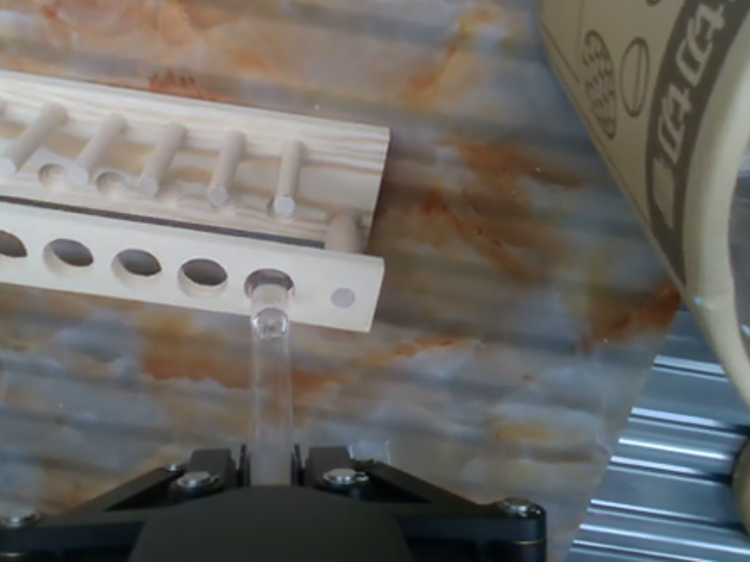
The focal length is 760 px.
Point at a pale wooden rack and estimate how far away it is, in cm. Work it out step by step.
Location: (146, 207)
Edges: (94, 294), (124, 90)
Apparent size = √((124 − 94)² + (294 − 90)²) = 206 px
True size ≈ 10.1 cm
Depth = focal length × true size / apparent size = 760 × 10.1 / 206 = 37.3 cm
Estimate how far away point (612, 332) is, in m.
0.43
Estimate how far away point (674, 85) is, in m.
0.17
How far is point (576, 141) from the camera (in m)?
0.38
